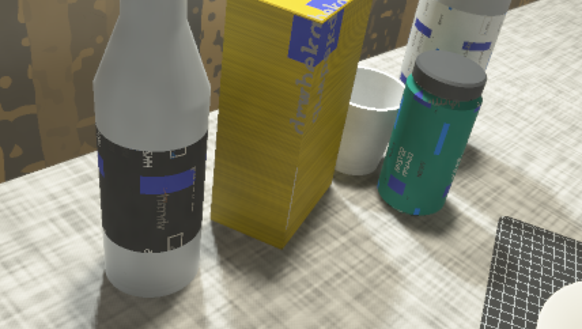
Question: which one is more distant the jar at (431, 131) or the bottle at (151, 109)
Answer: The jar

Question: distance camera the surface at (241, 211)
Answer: Around 44.0 centimetres

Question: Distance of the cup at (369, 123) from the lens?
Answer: Around 48.6 centimetres

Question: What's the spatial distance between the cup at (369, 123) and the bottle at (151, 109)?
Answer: Around 21.9 centimetres

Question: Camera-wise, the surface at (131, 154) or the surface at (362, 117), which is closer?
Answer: The surface at (131, 154)

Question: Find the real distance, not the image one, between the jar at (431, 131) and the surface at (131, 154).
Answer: Around 22.0 centimetres

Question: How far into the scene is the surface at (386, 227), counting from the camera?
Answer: Around 47.8 centimetres

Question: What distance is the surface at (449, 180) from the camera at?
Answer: Around 47.4 centimetres

